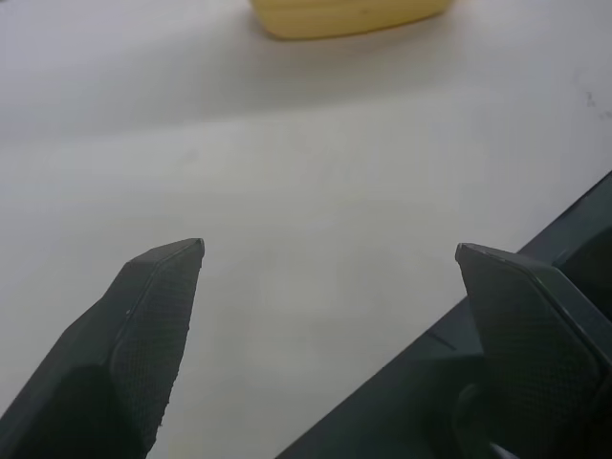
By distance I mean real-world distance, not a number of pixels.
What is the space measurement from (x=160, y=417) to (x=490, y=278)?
74mm

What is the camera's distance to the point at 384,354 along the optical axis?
0.385ft

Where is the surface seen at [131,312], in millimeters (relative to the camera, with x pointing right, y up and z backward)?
(-29, -14, -62)

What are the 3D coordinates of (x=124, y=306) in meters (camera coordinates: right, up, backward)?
(-0.031, -0.013, -0.063)

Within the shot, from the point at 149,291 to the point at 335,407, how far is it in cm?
6.9

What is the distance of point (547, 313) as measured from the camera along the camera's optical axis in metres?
0.065

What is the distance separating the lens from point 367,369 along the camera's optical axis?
0.379 ft

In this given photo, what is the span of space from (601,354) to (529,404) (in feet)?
0.058

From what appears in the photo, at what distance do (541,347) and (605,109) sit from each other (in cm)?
16.2

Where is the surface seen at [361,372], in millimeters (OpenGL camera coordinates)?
(17, -43, -115)

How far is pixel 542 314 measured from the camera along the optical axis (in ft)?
0.216

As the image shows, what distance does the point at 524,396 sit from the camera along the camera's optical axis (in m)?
0.069

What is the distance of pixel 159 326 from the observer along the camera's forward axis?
0.232 ft

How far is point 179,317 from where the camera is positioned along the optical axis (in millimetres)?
82

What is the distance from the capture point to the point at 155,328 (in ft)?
0.225

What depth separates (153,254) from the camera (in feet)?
0.265

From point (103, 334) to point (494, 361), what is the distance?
76mm

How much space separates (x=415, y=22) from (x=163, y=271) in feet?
0.738
